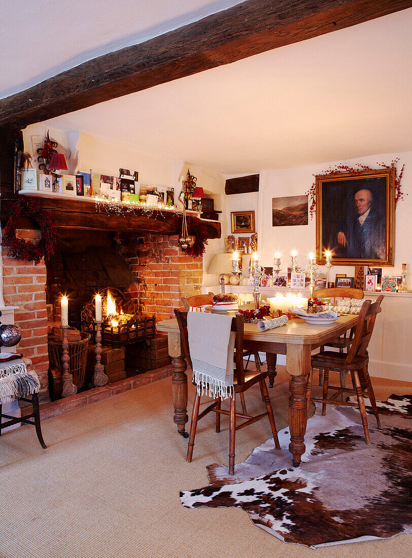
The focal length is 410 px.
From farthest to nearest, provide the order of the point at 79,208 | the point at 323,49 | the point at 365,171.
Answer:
the point at 365,171, the point at 79,208, the point at 323,49

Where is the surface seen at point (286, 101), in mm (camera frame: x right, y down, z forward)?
(588, -1297, 2975)

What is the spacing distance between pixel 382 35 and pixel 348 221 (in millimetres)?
2745

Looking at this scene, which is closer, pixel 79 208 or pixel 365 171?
pixel 79 208

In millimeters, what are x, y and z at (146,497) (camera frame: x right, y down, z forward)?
(-315, 1165, 2168)

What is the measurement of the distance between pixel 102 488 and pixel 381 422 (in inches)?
83.4

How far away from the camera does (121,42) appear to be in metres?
2.20

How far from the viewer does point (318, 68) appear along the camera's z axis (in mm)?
2455

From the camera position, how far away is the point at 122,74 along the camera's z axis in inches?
89.0

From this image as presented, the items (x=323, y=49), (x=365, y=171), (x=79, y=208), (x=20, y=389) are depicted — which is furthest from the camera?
(x=365, y=171)

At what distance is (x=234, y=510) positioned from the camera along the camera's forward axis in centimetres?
205

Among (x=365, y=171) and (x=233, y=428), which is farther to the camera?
(x=365, y=171)

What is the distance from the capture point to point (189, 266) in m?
5.00

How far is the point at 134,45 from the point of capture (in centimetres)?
220

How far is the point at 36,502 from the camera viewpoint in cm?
214

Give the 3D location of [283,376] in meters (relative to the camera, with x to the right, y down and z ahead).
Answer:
(0.86, 1.07, 4.50)

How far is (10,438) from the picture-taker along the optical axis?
2.93 m

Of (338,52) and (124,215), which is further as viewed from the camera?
(124,215)

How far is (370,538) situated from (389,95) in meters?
2.73

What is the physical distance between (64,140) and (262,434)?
2996 millimetres

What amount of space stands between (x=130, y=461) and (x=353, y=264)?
331 cm

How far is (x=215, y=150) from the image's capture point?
14.2 feet

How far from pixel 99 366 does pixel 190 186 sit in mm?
2296
